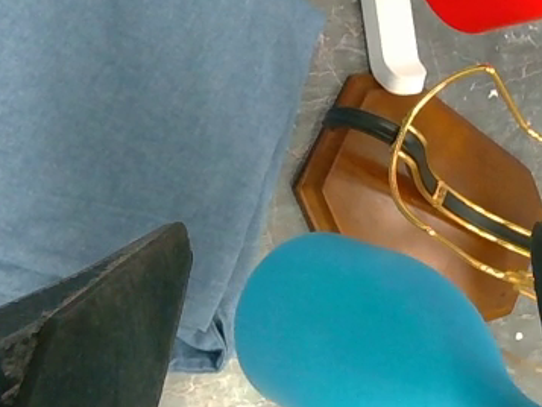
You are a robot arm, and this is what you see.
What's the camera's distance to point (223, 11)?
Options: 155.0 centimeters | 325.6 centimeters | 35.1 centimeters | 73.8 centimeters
35.1 centimeters
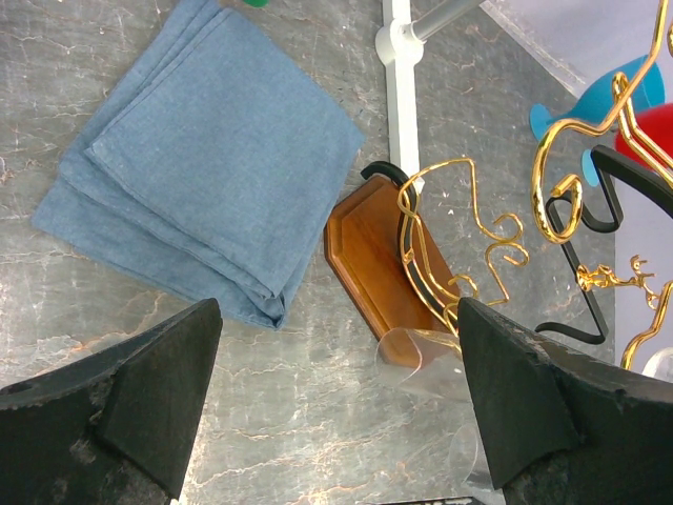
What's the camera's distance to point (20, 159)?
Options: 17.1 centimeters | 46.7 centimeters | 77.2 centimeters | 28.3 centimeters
28.3 centimeters
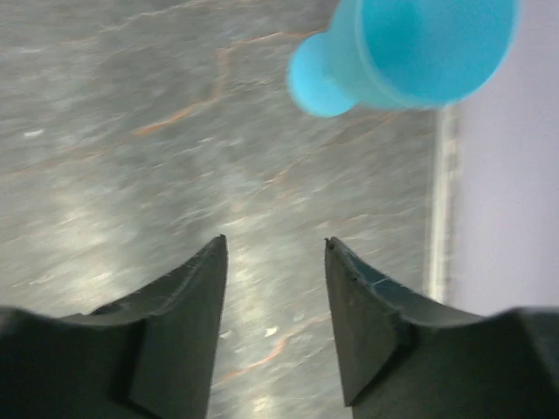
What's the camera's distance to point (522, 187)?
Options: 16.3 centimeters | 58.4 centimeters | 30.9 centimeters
30.9 centimeters
